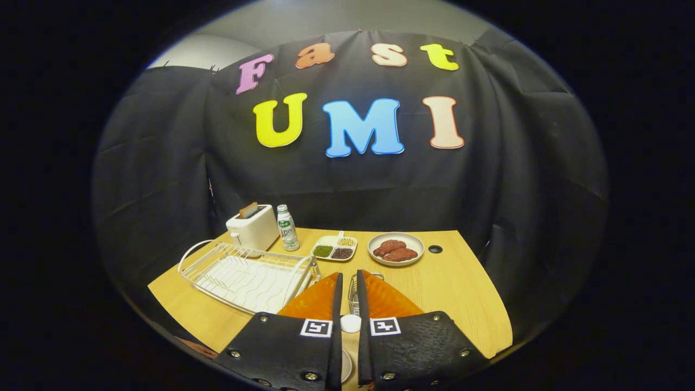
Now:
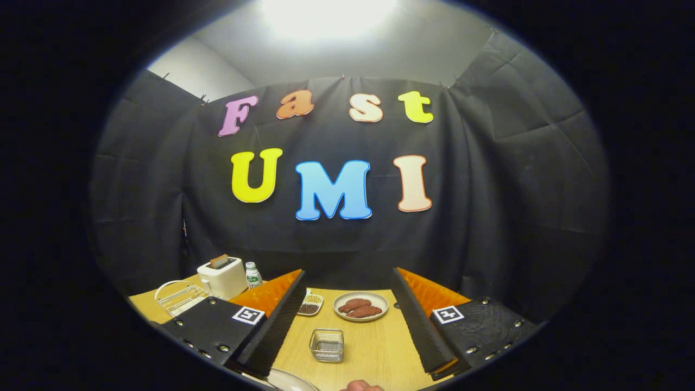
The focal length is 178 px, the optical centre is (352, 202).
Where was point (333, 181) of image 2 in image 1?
[363, 118]
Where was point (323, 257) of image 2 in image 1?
[356, 196]
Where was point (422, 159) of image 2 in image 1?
[452, 101]
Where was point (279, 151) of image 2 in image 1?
[303, 95]
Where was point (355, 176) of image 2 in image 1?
[385, 113]
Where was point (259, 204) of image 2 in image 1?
[286, 147]
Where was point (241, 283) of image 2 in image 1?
[272, 231]
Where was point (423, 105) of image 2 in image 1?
[447, 56]
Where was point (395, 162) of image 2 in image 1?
[424, 101]
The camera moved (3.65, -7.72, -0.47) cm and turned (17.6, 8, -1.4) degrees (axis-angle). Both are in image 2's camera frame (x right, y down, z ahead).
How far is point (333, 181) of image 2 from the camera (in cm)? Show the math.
In image 1: (363, 118)
Lens distortion: too large to triangulate
Depth by eye ≈ 79.7 cm
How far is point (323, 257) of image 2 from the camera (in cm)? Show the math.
In image 1: (356, 196)
Lens distortion: too large to triangulate
Depth by eye ≈ 78.5 cm
